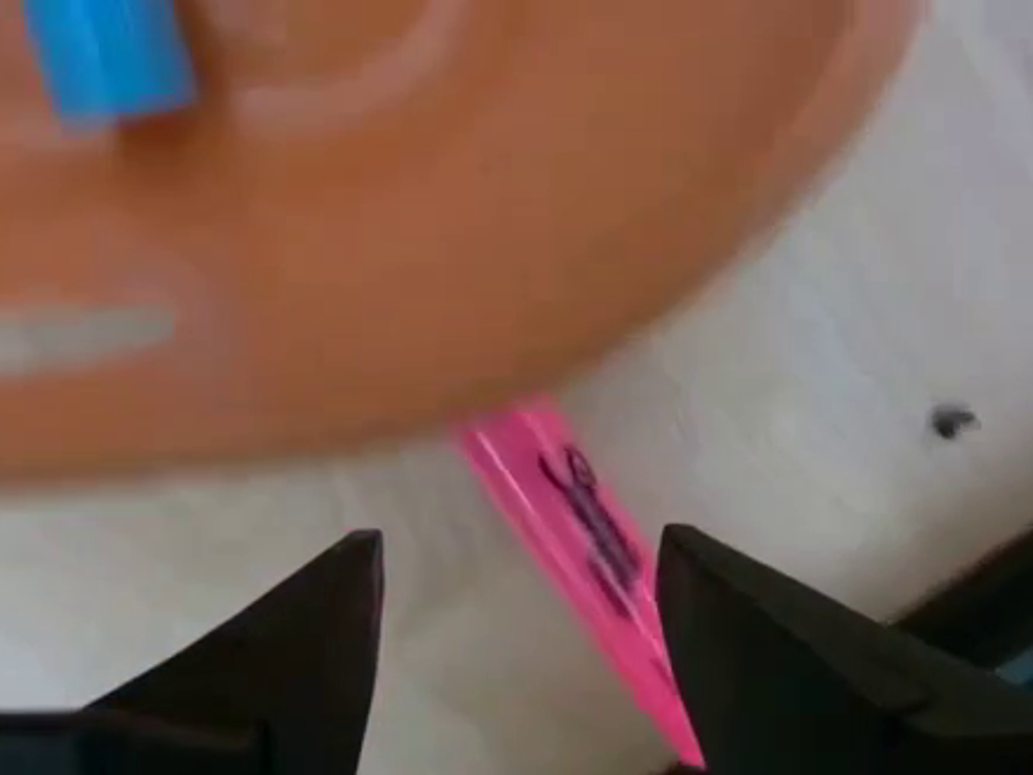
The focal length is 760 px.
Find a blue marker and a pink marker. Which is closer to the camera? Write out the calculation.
Blue marker: at (116, 62), depth ≈ 10.2 cm
Pink marker: at (581, 536), depth ≈ 15.0 cm
Depths: 10.2 < 15.0
Closer: blue marker
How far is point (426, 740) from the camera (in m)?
0.18
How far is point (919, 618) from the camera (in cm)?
16.2
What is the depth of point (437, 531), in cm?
15.3
